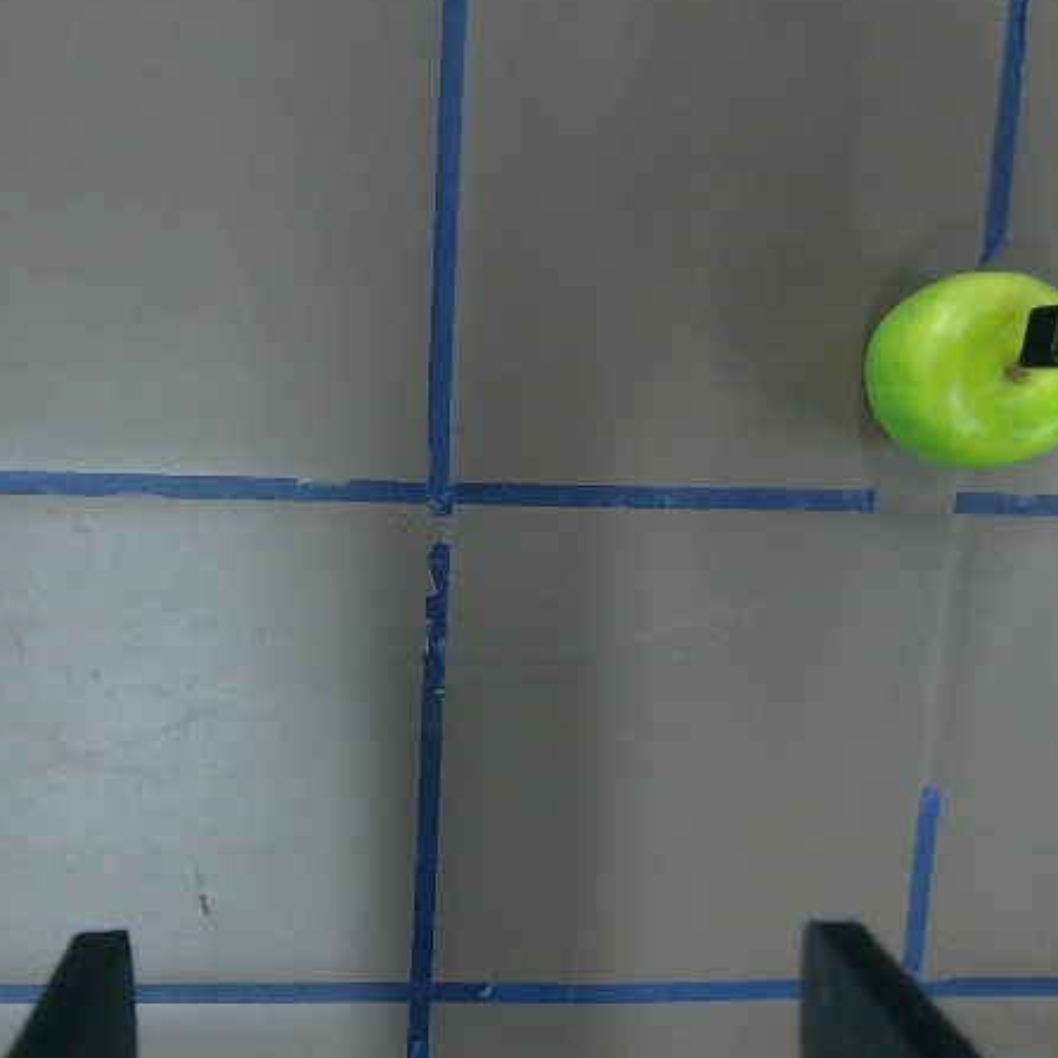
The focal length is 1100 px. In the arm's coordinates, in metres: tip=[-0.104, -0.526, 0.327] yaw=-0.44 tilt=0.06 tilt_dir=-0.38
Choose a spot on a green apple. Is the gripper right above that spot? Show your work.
Green apple: pixel (950, 391)
Where the gripper would land: (361, 603)
Error right in the image ≈ 0.231 m
Error up in the image ≈ 0.087 m
Image right, in the arm's axes = (cos(yaw), sin(yaw)) = (cos(-0.44), sin(-0.44)) = (0.905, -0.426)
Image up, in the arm's axes = (-sin(yaw), cos(yaw)) = (0.426, 0.905)
Move = error right × image right + error up × image up = 0.231 × (0.905, -0.426) + 0.087 × (0.426, 0.905) = (0.246, -0.020) m
New position = tip + move = (-0.104, -0.526) + (0.246, -0.020) = (0.142, -0.546) m
Distance to move = √(0.246² + (-0.020)²) = 0.247 m
Lined up (within 0.02 m)? 0.247 ≥ 0.02, so no
